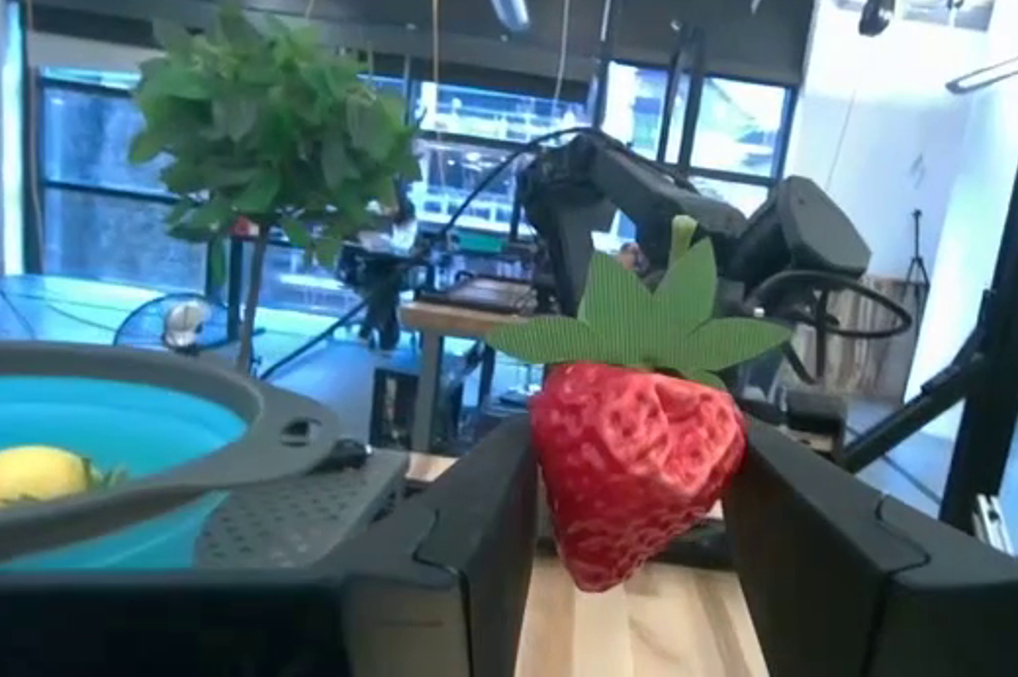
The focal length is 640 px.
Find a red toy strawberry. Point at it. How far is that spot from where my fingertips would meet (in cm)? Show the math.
Where the fingertips would meet: at (638, 442), depth: about 11.0 cm
Red toy strawberry: at (639, 429), depth: about 8.5 cm
Ahead = object depth - fingertip depth = 8.5 - 11.0 = -2.5 cm
Right of the fingertips: about -0.2 cm
Down from the fingertips: about -0.6 cm
Total distance = sqrt(ahead^2 + right^2 + down^2) = sqrt((-2.5)^2 + (-0.2)^2 + (-0.6)^2) = 2.6 cm
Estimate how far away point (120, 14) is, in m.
4.193
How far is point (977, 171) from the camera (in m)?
4.108
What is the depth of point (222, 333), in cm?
292.5
